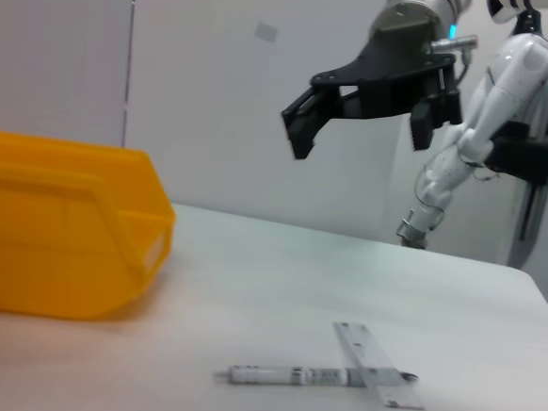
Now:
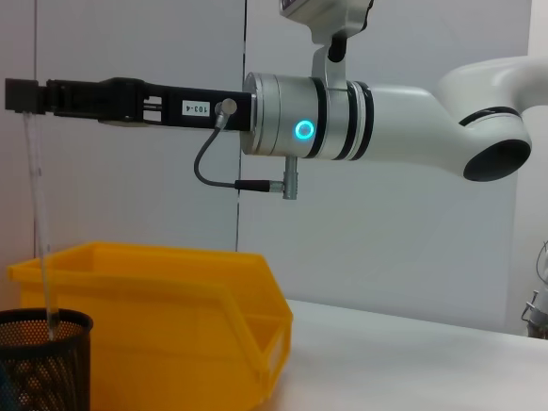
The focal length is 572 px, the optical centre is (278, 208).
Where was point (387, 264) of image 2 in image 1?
[276, 173]
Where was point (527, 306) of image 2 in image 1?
[403, 223]
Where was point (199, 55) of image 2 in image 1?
out of view
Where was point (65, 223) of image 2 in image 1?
out of view
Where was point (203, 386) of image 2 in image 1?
[74, 280]
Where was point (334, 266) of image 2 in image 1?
[224, 172]
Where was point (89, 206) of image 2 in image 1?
out of view
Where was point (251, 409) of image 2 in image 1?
[126, 305]
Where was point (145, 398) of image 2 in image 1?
[9, 291]
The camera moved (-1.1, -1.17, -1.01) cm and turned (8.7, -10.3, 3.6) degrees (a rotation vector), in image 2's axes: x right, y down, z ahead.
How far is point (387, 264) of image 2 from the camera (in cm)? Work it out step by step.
In image 1: (276, 173)
Lens distortion: small
With the camera's turn undone = (276, 173) rotated by (-8.7, 10.3, -3.6) degrees = (381, 257)
Disparity in y = 257 - 264 = -7 px, too small to triangulate
Depth ~ 83.3 cm
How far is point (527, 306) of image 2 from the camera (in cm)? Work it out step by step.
In image 1: (403, 223)
Lens distortion: small
With the camera's turn undone = (403, 223) rotated by (-8.7, 10.3, -3.6) degrees = (523, 303)
Disparity in x = 523 - 527 = -4 px, too small to triangulate
Depth ~ 195.2 cm
